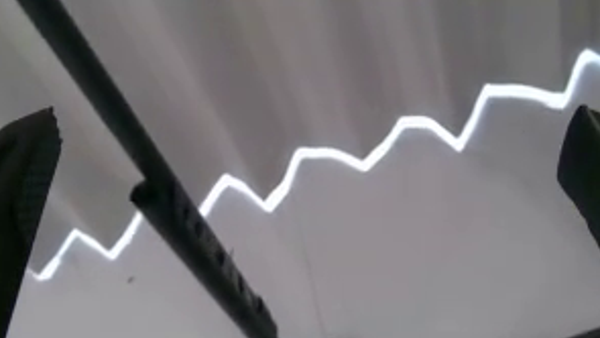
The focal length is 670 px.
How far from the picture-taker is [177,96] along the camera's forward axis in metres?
1.20

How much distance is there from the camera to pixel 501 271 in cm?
116.2

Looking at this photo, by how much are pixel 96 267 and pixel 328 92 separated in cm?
61.3

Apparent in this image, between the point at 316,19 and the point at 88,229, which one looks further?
the point at 88,229

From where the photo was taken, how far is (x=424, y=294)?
1172 millimetres

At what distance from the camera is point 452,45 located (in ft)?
4.08

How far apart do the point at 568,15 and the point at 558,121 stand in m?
0.20

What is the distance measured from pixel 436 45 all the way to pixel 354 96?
0.18 m

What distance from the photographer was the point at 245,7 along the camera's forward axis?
110.5cm

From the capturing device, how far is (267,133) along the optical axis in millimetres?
1322

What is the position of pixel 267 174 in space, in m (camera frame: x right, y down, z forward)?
(-0.069, 0.010, 1.378)

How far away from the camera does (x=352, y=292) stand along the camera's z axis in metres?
1.21

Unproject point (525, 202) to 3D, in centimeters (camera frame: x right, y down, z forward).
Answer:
(40.4, 6.0, 122.9)

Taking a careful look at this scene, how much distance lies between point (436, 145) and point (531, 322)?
40.5cm

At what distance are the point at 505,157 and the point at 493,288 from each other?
0.28 m

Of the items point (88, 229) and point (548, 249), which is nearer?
point (548, 249)

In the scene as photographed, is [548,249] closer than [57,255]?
Yes

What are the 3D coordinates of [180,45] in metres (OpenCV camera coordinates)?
(-0.205, -0.210, 1.121)

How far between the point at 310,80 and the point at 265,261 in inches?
14.13

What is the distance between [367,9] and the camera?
1154 mm

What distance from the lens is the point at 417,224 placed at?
1.26 m
